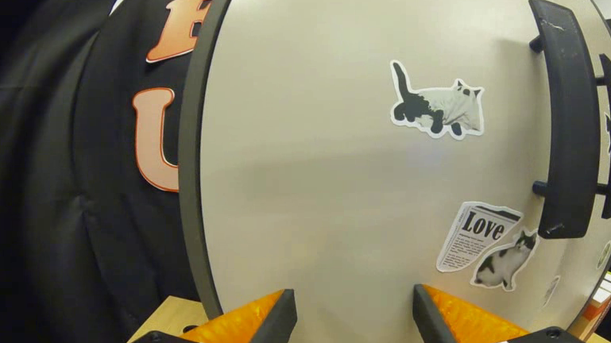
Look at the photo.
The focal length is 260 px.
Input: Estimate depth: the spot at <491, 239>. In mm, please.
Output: Estimated at 135 mm.
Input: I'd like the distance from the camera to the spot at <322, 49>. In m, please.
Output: That's 0.146 m.
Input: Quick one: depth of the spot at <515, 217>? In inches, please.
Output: The camera is 5.1 in from the spot at <515, 217>.
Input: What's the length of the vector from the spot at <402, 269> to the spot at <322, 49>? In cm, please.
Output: Around 17.3 cm.
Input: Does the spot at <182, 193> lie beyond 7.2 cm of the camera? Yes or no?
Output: yes
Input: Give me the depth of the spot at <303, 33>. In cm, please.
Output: That's 14.7 cm.
